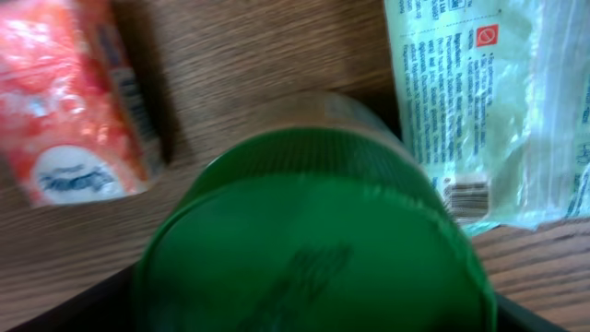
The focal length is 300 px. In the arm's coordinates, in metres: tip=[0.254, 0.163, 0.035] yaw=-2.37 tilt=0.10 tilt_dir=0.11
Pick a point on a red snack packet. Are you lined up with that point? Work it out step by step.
Red snack packet: at (80, 141)
Spot straight below the gripper: (300, 202)
Offset right in the picture ≈ -0.080 m
Offset up in the picture ≈ 0.036 m
Picture right, in the arm's axes = (cos(yaw), sin(yaw)) = (cos(-2.37), sin(-2.37)) = (-0.717, -0.697)
Picture up, in the arm's axes = (-sin(yaw), cos(yaw)) = (0.697, -0.717)
Move = offset right × picture right + offset up × picture up = -0.080 × (-0.717, -0.697) + 0.036 × (0.697, -0.717) = (0.082, 0.030) m
Target = tip + move = (0.254, 0.163) + (0.082, 0.030) = (0.336, 0.193) m
Length of the move = √(0.082² + 0.030²) = 0.087 m
Lined up (within 0.02 m)? 0.087 ≥ 0.02, so no
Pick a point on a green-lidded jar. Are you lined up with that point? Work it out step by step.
Green-lidded jar: at (310, 243)
Spot straight below the gripper: (300, 202)
Offset right in the picture ≈ 0.006 m
Offset up in the picture ≈ 0.036 m, after correcting for the viewing angle (in raw pixels, the point is below the landing spot)
Picture right, in the arm's axes = (cos(yaw), sin(yaw)) = (cos(-2.37), sin(-2.37)) = (-0.717, -0.697)
Picture up, in the arm's axes = (-sin(yaw), cos(yaw)) = (0.697, -0.717)
Move = offset right × picture right + offset up × picture up = 0.006 × (-0.717, -0.697) + 0.036 × (0.697, -0.717) = (0.021, -0.030) m
Target = tip + move = (0.254, 0.163) + (0.021, -0.030) = (0.275, 0.133) m
Length of the move = √(0.021² + (-0.030)²) = 0.037 m
Lined up (within 0.02 m)? 0.037 ≥ 0.02, so no
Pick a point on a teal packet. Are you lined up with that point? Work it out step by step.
Teal packet: at (490, 55)
Spot straight below the gripper: (300, 202)
Offset right in the picture ≈ 0.056 m
Offset up in the picture ≈ 0.066 m
Picture right, in the arm's axes = (cos(yaw), sin(yaw)) = (cos(-2.37), sin(-2.37)) = (-0.717, -0.697)
Picture up, in the arm's axes = (-sin(yaw), cos(yaw)) = (0.697, -0.717)
Move = offset right × picture right + offset up × picture up = 0.056 × (-0.717, -0.697) + 0.066 × (0.697, -0.717) = (0.006, -0.086) m
Target = tip + move = (0.254, 0.163) + (0.006, -0.086) = (0.260, 0.077) m
Length of the move = √(0.006² + (-0.086)²) = 0.086 m
Lined up (within 0.02 m)? 0.086 ≥ 0.02, so no
